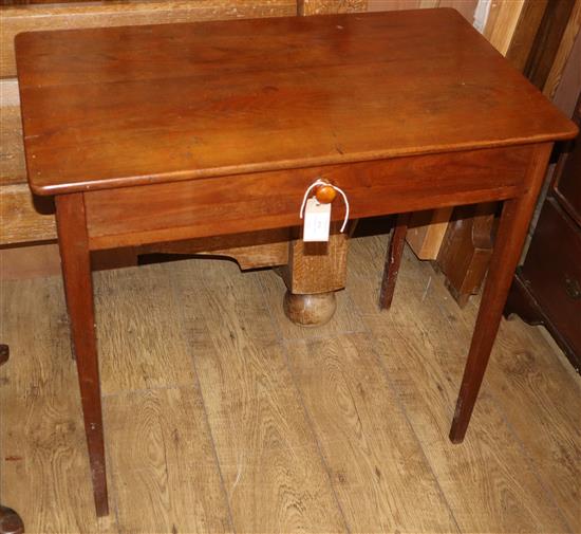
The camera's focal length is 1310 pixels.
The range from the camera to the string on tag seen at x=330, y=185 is 2.12 m.
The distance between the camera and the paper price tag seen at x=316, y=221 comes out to 2.15 m.
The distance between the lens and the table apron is 2.13 m.
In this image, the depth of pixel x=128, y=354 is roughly 2.88 m.
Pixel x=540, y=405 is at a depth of 2.85 m.
